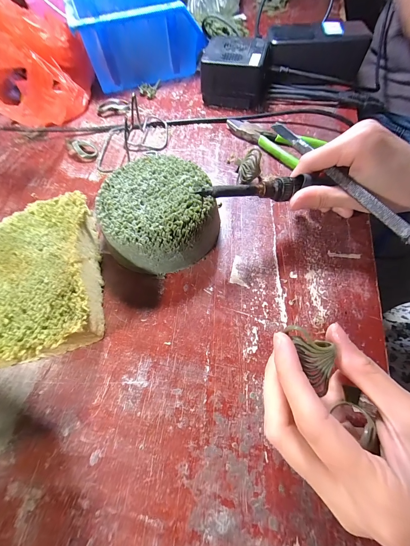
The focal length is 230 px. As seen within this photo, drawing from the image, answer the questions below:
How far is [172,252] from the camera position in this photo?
19.2cm

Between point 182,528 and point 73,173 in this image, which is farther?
point 73,173

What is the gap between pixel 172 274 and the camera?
0.693 feet

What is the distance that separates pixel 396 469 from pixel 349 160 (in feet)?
0.616

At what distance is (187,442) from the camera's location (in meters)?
0.155

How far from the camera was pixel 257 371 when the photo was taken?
17.3 centimetres

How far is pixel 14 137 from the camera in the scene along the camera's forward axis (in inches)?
11.98

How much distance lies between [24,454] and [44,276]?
0.393ft

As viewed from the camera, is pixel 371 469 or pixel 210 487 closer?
pixel 371 469

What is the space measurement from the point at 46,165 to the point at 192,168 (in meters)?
0.199

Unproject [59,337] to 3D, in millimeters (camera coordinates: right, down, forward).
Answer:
(-94, 41, 150)

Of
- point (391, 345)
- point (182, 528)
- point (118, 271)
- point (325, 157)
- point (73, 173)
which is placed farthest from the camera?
point (391, 345)

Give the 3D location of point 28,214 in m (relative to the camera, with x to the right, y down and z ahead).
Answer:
(-0.153, -0.051, 0.202)

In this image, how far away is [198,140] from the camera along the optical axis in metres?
0.294

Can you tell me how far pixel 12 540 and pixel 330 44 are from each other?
1.811 ft

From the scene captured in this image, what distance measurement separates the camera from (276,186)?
7.45 inches

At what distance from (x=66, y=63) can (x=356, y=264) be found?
1.418 feet

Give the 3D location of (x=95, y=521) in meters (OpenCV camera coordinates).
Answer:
(-0.065, 0.148, 0.139)

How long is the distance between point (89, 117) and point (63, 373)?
0.333 metres

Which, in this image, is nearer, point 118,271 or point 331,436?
point 331,436

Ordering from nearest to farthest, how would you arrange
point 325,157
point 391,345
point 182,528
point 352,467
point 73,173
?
point 352,467 → point 182,528 → point 325,157 → point 73,173 → point 391,345

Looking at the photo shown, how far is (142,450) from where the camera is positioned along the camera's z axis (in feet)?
0.505

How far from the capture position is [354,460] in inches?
3.79
